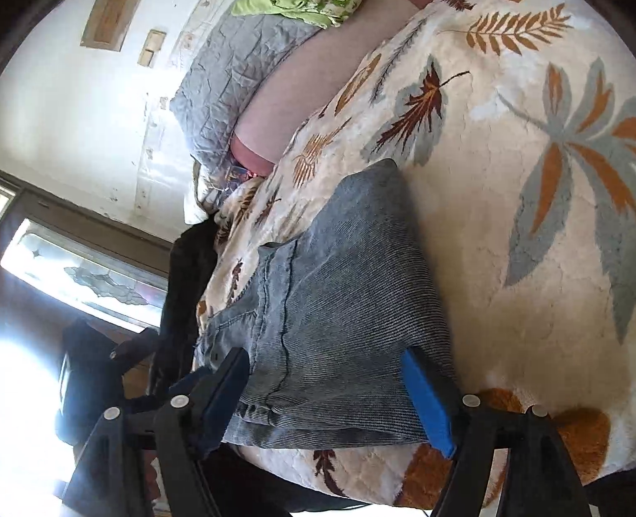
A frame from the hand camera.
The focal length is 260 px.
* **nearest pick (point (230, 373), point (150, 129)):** Point (230, 373).
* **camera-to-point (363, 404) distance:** 11.0 centimeters.
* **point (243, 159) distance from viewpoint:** 73.9 centimeters.
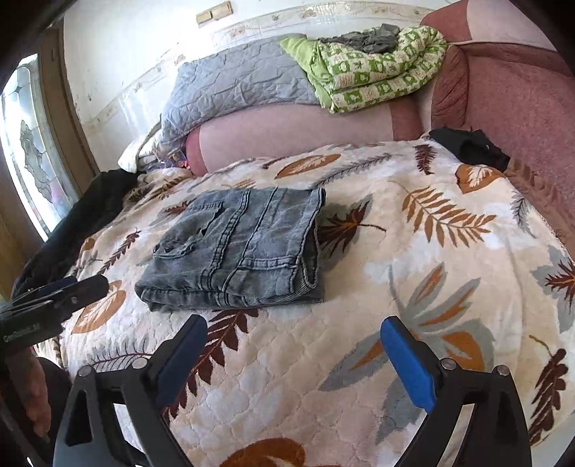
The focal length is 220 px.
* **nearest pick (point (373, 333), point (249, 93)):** Point (373, 333).
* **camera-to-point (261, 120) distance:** 60.6 centimeters.
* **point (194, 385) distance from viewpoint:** 14.8 centimeters.
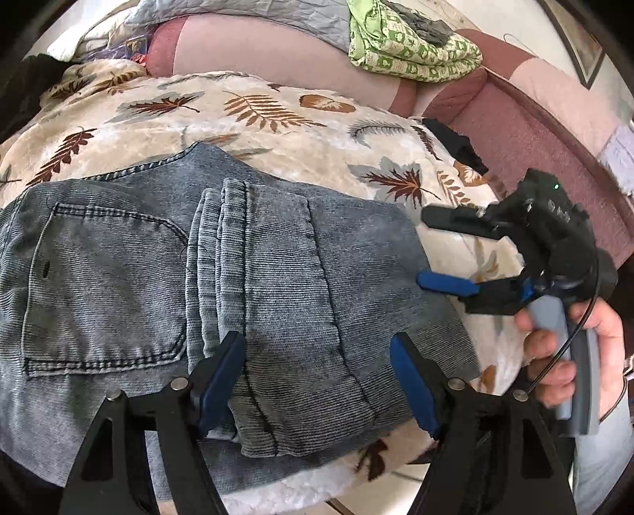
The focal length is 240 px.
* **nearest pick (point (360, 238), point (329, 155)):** Point (360, 238).
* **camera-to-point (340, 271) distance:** 15.8 centimeters.
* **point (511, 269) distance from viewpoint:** 29.6 centimeters.
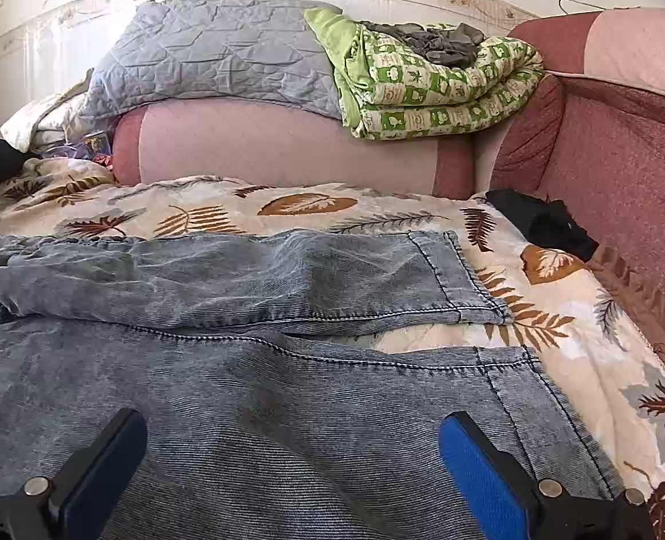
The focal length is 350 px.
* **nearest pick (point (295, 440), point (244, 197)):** Point (295, 440).
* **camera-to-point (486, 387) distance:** 21.4 centimeters.
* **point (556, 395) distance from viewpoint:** 20.4 centimeters.
